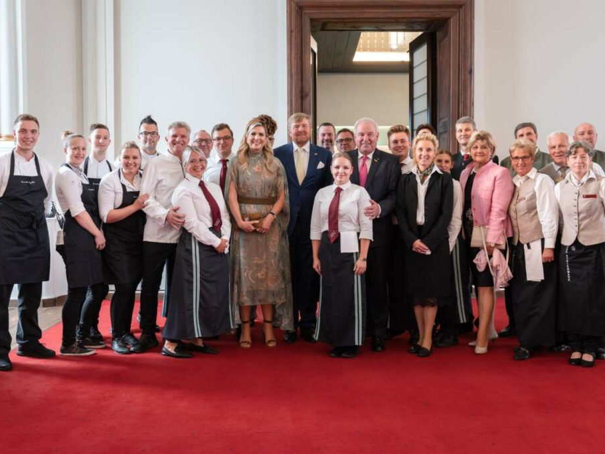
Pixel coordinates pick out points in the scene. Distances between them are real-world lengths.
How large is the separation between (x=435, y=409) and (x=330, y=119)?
11.7 m

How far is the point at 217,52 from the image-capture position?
5.94 meters

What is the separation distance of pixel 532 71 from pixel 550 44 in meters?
0.34

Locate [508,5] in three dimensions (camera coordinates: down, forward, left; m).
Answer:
(-2.35, 5.89, -2.19)

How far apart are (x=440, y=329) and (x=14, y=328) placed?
3253 mm

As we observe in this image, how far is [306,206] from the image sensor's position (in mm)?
3852

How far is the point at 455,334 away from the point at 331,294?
0.97 meters

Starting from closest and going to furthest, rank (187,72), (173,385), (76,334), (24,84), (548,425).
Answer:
(548,425), (173,385), (76,334), (24,84), (187,72)

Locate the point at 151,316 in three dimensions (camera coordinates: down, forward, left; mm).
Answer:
(599, 3691, 1007)

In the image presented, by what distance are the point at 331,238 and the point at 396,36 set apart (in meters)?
9.77

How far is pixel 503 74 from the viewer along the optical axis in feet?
19.4

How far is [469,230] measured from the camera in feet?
12.0

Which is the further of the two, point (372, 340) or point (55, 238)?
point (55, 238)

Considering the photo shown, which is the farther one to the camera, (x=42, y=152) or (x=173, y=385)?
(x=42, y=152)

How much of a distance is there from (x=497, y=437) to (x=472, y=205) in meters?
1.68

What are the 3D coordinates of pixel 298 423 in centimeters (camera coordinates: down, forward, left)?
(86, 241, 2)

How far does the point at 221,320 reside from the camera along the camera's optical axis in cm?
353

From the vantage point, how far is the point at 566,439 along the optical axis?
2.24 m

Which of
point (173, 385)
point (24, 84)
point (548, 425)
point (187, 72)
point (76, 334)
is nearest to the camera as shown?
point (548, 425)

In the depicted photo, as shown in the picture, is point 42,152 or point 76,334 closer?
point 76,334

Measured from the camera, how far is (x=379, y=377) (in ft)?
10.0

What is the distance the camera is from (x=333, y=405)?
2633 mm

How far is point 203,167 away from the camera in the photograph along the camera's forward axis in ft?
11.7
